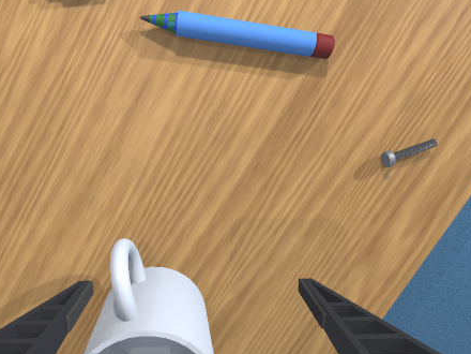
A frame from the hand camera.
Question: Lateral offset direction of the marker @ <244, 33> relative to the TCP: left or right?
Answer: Right.

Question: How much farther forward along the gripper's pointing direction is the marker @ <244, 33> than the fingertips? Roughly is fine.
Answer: 11 cm or so.

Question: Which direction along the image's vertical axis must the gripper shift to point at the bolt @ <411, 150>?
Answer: It's up.

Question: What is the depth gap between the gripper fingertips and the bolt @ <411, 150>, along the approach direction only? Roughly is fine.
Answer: Approx. 12 cm.

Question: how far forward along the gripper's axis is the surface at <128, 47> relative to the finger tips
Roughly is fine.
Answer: Still 12 cm.

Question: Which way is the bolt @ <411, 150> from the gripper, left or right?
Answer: The bolt @ <411, 150>? right.

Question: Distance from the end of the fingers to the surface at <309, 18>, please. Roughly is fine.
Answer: My estimate: 20 cm.

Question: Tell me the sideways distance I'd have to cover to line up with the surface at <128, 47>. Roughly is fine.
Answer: It comes to 4 cm left.

